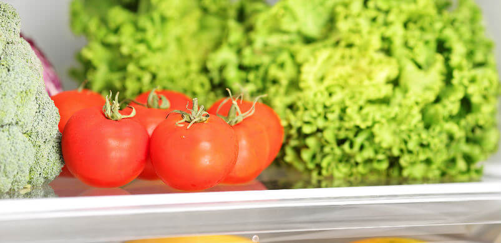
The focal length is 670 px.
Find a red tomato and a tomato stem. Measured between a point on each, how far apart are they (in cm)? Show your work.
Red tomato: at (193, 152), depth ~ 49.7 cm
Tomato stem: at (236, 110), depth ~ 56.7 cm
Offset across the image ~ 4.4 cm
Depth offset = 56.7 - 49.7 = 7.0 cm
Total distance = sqrt(offset across the image**2 + depth offset**2) = sqrt(4.4**2 + 7.0**2) = 8.3 cm
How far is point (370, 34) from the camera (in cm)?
68.1
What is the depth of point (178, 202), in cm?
49.8
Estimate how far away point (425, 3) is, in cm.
69.0
